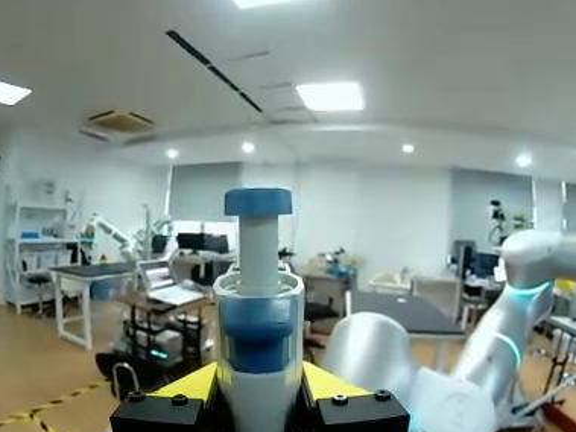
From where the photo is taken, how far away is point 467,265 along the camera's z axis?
14.889ft

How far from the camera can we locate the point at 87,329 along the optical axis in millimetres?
2504

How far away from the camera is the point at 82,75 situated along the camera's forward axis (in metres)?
2.389

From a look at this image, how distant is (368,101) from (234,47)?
1528mm

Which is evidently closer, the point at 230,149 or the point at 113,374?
the point at 113,374

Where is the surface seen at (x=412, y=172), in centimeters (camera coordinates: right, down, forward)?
(208.1, -74.4, 508.8)

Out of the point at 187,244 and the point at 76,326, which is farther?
the point at 187,244

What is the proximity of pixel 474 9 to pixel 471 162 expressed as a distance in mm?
3499

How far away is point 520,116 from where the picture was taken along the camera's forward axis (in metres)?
2.682

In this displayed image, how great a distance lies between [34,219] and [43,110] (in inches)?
64.73

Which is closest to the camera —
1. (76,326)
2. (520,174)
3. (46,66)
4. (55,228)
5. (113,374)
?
(113,374)

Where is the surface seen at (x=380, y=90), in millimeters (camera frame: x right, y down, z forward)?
(905, -1213, 2866)

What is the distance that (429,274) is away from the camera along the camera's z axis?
491.3cm

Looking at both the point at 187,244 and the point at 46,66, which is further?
the point at 187,244

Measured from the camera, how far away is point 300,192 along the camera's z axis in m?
5.469

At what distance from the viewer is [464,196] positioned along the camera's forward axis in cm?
485.4

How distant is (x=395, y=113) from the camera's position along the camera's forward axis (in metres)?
3.358

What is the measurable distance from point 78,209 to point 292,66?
12.849 ft

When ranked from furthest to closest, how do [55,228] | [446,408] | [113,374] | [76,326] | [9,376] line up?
[55,228] > [76,326] > [9,376] > [113,374] > [446,408]

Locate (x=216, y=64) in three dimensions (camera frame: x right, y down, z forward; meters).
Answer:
(-0.580, -1.312, 2.513)

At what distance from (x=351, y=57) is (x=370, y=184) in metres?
3.104

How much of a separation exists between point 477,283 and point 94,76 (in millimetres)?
4920

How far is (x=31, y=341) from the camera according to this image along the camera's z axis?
7.641 ft
